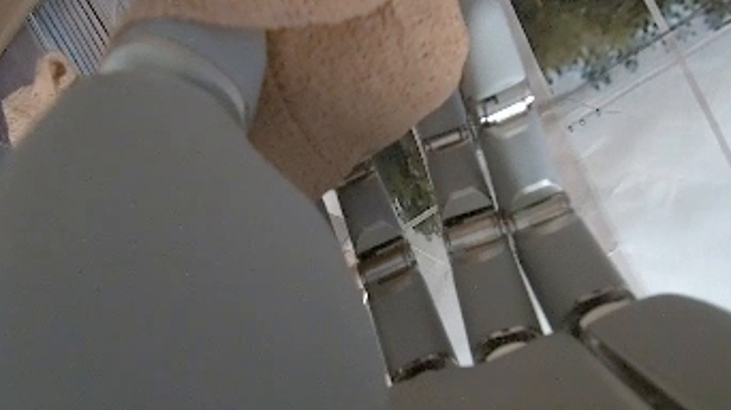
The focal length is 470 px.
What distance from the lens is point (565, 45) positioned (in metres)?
0.35

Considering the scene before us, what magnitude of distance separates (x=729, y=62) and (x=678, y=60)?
26 millimetres

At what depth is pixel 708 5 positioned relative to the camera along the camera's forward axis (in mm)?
297

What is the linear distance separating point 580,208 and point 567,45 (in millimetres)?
105

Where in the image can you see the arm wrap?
(332, 16)

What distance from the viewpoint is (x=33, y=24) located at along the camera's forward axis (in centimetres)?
67.0

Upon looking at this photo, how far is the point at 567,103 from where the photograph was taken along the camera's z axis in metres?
0.35

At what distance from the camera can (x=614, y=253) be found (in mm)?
337

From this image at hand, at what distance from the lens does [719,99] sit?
297 millimetres

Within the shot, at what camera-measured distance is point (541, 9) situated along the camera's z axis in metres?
0.36

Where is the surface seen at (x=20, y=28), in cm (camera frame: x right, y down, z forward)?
(-46.7, -21.6, 66.8)

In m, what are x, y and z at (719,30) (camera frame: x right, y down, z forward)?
(0.211, -0.094, 0.294)

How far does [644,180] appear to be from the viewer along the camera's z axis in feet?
1.05
